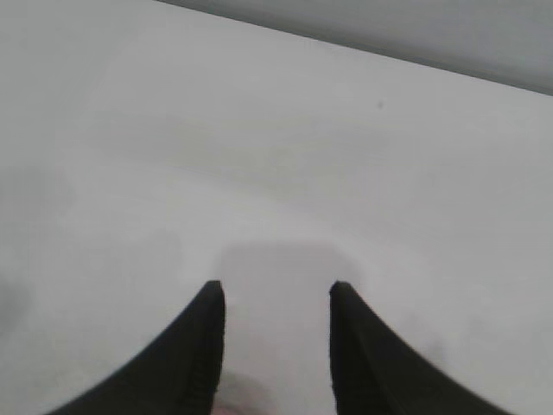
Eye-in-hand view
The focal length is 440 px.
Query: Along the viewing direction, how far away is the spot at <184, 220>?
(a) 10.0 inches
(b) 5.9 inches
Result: (a) 10.0 inches
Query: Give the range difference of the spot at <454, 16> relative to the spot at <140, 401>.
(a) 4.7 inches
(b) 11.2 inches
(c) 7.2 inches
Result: (b) 11.2 inches
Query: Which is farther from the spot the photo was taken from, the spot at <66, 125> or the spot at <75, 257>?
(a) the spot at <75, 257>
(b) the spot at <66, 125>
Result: (b) the spot at <66, 125>
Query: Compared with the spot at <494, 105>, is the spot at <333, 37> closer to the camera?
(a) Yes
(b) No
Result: (b) No
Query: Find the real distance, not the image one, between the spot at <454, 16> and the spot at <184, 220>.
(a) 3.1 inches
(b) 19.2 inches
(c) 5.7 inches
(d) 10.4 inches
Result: (d) 10.4 inches
